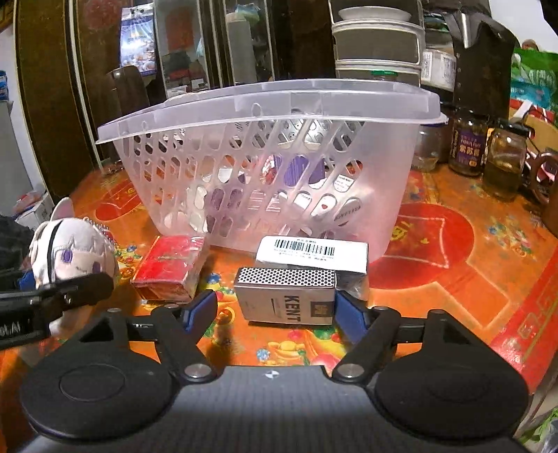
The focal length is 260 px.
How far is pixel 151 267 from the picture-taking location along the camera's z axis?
0.180m

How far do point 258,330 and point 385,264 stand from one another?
0.369 ft

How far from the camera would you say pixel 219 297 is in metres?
0.190

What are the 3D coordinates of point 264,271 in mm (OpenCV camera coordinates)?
(-7, 22, 149)

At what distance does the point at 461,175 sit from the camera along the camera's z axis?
0.319 m

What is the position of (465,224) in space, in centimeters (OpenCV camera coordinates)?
(20.4, -1.0, 22.5)

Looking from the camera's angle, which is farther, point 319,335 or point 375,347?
point 319,335

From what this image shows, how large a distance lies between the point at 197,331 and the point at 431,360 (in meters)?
0.089

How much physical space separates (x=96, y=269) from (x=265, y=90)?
0.271m

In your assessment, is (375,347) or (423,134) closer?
(375,347)

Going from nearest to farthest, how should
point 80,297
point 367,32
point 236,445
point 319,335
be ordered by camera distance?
point 236,445 → point 80,297 → point 319,335 → point 367,32

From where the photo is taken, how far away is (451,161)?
1.081ft

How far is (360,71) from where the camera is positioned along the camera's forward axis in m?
0.472

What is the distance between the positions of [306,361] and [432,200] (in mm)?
242

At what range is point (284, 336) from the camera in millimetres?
157

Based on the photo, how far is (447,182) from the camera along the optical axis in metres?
0.304

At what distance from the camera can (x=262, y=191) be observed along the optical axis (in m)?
0.175

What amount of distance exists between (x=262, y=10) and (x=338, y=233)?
129.0 centimetres

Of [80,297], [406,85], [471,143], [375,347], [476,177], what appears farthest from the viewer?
[476,177]

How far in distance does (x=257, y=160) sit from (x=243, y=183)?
0.077 ft

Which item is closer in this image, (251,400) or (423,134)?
(251,400)

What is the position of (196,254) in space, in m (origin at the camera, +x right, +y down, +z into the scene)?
(-0.061, 0.016, 0.191)

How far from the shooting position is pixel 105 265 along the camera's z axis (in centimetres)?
15.2
